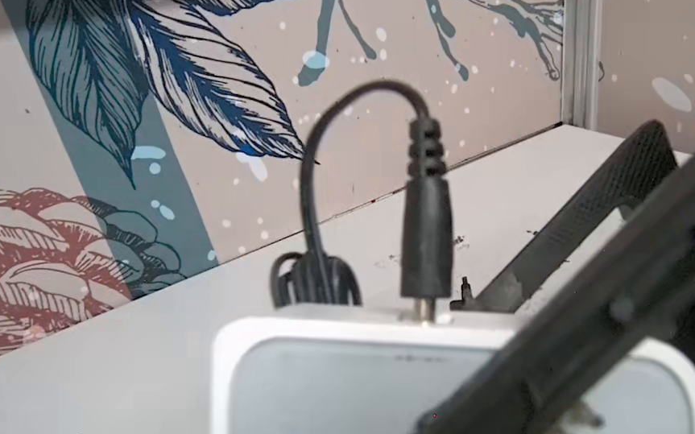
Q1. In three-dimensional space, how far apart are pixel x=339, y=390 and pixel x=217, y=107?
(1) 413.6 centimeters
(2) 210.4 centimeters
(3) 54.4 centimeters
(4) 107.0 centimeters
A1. 3

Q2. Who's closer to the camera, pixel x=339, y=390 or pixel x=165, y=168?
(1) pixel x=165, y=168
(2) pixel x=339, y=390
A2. 2

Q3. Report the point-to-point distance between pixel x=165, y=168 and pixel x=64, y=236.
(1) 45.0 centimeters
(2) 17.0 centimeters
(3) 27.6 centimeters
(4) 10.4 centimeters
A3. 4

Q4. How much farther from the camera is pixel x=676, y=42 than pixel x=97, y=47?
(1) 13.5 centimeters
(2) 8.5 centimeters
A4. 1

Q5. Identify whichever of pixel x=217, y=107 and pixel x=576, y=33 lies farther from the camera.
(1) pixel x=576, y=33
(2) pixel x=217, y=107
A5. 1

